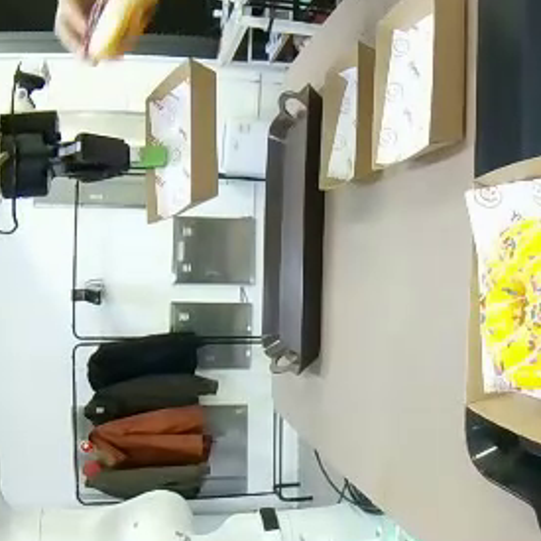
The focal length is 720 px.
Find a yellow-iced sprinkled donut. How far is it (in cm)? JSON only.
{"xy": [540, 276], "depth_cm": 36.2}
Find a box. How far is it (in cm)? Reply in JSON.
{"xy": [540, 420], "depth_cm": 37.5}
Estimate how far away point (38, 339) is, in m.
3.87
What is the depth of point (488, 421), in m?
0.45
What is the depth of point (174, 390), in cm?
406.7
